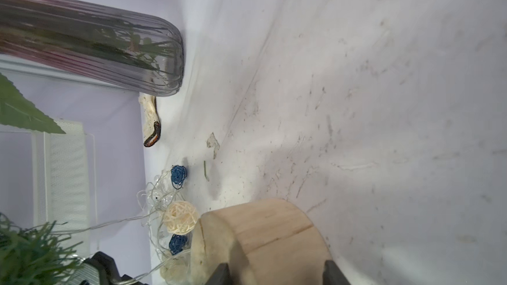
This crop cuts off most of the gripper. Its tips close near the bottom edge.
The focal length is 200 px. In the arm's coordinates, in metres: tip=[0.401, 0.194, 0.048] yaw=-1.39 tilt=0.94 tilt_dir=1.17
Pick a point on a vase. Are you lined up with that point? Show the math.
Vase: at (120, 47)
Spot straight below the gripper: (276, 272)
Gap right in the picture ≈ -0.239 m
Gap up in the picture ≈ 0.182 m
Picture right, in the arm's axes = (cos(yaw), sin(yaw)) = (cos(-1.39), sin(-1.39)) = (0.180, -0.984)
Picture up, in the arm's axes = (-sin(yaw), cos(yaw)) = (0.984, 0.180)
Move = gap right * picture right + gap up * picture up = -0.239 * (0.180, -0.984) + 0.182 * (0.984, 0.180) = (0.136, 0.268) m
New position = tip + move = (0.401, 0.194) + (0.136, 0.268) = (0.537, 0.462) m
Length of the move = sqrt(0.136^2 + 0.268^2) = 0.301 m
Lined up (within 0.02 m)? 0.301 >= 0.02, so no
